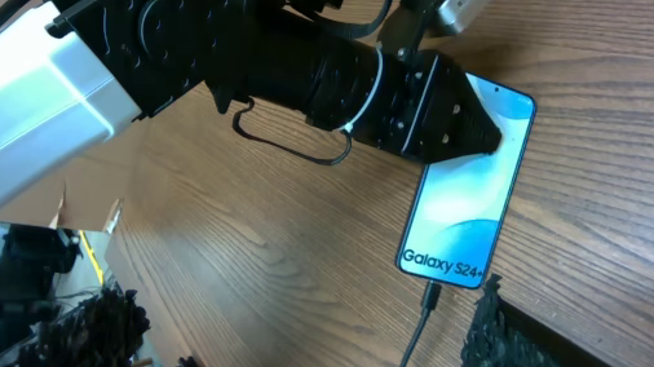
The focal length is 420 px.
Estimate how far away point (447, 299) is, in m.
0.347
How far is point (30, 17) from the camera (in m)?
0.200
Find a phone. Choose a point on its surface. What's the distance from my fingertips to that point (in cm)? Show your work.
Where the fingertips would meet: pixel (305, 315), depth: about 9.5 cm
Phone: pixel (467, 184), depth: about 32.4 cm
Forward = object depth - fingertip depth = 32.4 - 9.5 = 22.9 cm
Right of the fingertips: about 12.5 cm
Down from the fingertips: about -1.7 cm
Straight-line distance = sqrt(forward^2 + right^2 + down^2) = sqrt(22.9^2 + 12.5^2 + (-1.7)^2) = 26.1 cm
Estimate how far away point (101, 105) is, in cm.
19.6
